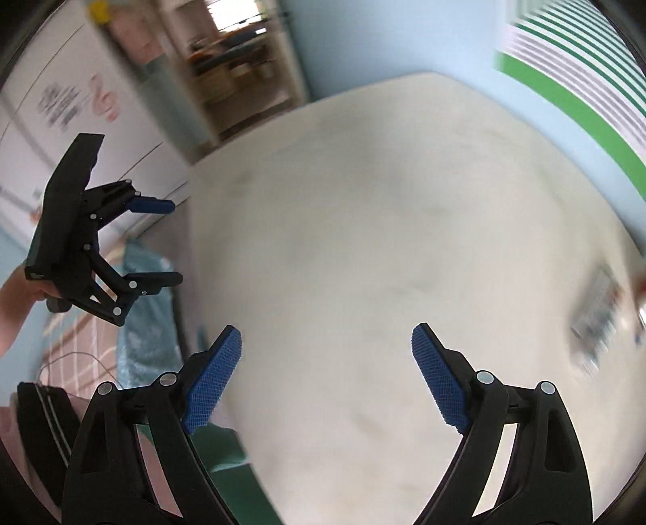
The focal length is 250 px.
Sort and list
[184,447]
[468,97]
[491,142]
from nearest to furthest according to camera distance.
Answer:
1. [184,447]
2. [491,142]
3. [468,97]

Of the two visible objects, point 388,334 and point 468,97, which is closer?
point 388,334

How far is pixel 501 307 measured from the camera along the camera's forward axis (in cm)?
20.3

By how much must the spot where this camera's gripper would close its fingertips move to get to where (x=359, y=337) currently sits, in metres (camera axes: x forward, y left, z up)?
(0.095, -0.030, -0.029)

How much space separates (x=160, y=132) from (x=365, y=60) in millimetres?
1282

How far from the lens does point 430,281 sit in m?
0.23

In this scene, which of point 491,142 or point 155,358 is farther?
point 155,358

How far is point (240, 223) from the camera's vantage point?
1.055 ft

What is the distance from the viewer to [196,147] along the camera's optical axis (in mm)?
1757

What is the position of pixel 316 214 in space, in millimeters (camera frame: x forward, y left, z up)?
(300, 12, 65)

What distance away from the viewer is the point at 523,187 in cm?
25.5

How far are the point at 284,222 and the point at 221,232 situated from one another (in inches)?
3.82

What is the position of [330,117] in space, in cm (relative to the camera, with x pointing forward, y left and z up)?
(40.4, -0.6, 28.1)

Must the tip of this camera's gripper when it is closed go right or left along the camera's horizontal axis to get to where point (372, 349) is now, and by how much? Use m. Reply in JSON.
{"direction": "right", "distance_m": 0.041}

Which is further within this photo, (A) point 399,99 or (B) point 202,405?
(A) point 399,99

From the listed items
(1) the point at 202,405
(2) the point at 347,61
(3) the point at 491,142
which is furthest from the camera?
(2) the point at 347,61

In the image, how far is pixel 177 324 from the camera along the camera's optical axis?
110.8 cm

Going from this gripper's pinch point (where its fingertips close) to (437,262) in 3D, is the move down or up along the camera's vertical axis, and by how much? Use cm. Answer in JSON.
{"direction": "up", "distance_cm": 4.1}

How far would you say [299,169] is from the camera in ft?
1.14

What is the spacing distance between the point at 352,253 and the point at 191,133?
6.995 ft

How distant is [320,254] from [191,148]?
1992 millimetres

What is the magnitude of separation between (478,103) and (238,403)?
648mm

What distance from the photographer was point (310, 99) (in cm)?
132.1

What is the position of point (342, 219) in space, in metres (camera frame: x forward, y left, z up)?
(0.288, -0.018, 0.056)

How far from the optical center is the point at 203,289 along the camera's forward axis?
0.935 feet

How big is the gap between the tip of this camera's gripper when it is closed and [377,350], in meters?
0.10

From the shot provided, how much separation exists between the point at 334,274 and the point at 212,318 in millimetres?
152
